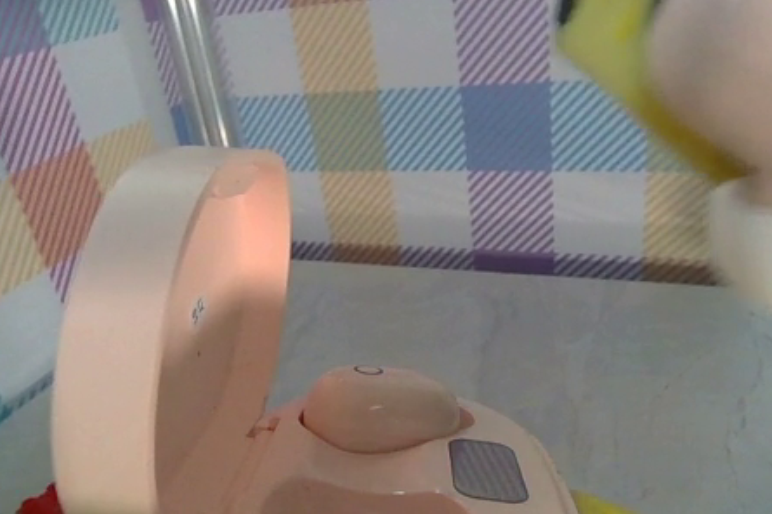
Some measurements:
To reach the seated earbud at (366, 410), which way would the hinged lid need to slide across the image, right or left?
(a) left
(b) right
b
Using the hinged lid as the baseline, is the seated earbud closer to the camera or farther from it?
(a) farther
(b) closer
a
